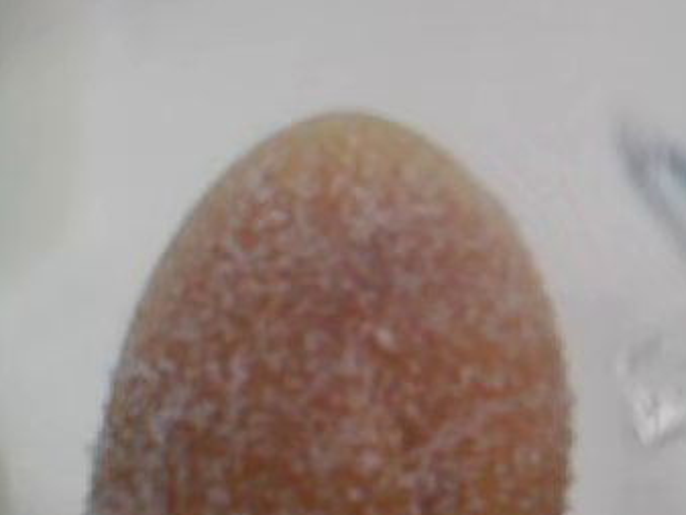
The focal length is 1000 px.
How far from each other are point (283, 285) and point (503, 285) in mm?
20

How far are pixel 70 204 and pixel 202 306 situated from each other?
234 mm

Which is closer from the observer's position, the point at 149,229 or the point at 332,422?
the point at 332,422

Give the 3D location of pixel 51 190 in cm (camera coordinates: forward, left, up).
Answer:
(30.2, 8.8, 2.0)

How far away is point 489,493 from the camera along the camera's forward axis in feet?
0.261

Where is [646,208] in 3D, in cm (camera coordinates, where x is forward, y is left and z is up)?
(29.9, -8.8, 1.4)

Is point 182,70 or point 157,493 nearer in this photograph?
point 157,493

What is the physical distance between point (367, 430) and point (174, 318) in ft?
0.061

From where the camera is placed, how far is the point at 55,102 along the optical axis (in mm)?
303

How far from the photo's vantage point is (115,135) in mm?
302

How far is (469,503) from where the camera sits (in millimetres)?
79

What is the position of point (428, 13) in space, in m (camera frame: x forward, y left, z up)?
(0.301, -0.025, 0.071)

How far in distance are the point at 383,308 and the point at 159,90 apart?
0.773ft

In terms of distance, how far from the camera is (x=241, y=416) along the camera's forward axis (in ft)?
0.248

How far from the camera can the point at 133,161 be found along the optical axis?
30.2 cm

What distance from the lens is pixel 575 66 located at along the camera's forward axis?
0.986 ft

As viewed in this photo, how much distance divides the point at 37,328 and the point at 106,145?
0.060 meters

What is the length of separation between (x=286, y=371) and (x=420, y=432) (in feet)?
0.038

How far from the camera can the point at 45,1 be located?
303 mm

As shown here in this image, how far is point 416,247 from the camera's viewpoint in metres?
0.084
